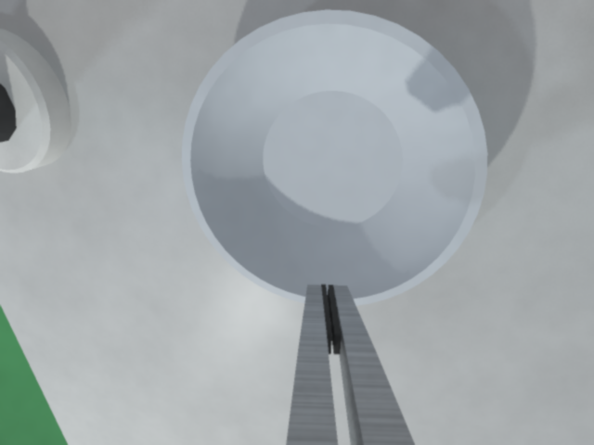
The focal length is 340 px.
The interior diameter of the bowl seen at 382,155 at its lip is 13.9 centimeters.
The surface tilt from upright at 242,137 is 43°.
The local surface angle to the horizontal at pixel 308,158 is 0°.
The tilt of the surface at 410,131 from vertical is 45°.
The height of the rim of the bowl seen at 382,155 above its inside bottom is 3.8 centimeters.
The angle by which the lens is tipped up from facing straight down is 27°.
